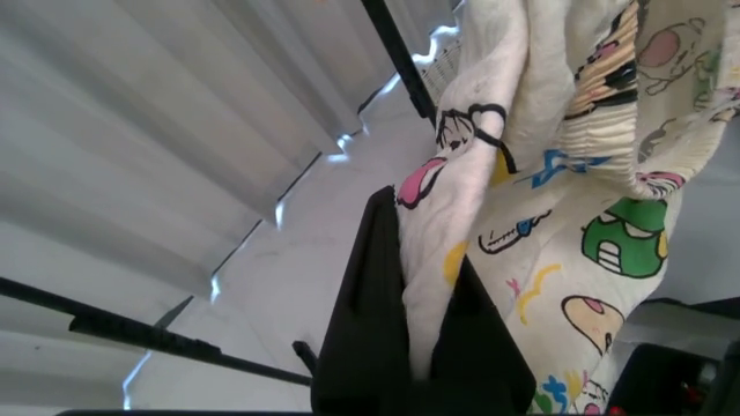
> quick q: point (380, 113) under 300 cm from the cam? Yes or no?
Yes.
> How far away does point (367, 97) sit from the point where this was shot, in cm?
Close to 170.5 cm.
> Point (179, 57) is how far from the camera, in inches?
I'd estimate 45.8 in.
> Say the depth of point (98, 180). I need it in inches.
That's 46.1 in.
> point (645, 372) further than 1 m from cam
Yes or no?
No.
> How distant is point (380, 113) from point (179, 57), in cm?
roughly 81.2 cm
